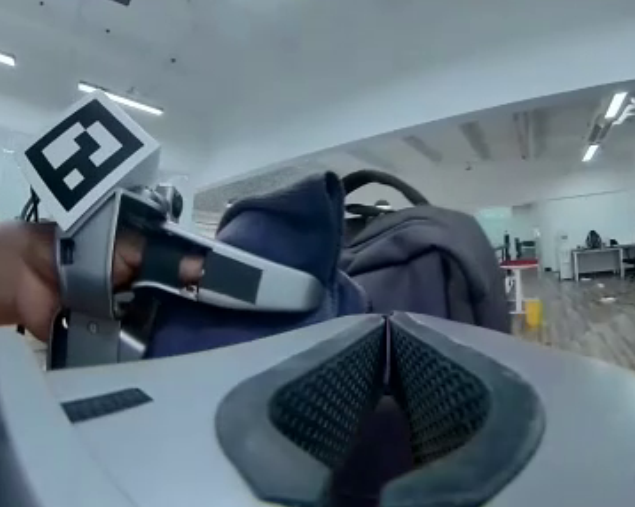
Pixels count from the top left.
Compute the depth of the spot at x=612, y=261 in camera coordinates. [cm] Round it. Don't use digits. three hundred sixty centimetres
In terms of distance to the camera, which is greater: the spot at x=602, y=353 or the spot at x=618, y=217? the spot at x=618, y=217
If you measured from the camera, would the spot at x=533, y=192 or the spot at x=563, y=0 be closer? the spot at x=563, y=0
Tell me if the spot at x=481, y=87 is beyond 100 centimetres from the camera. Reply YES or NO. YES
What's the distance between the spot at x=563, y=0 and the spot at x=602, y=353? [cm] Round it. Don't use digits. three hundred fifteen centimetres
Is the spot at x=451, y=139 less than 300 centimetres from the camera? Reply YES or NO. NO
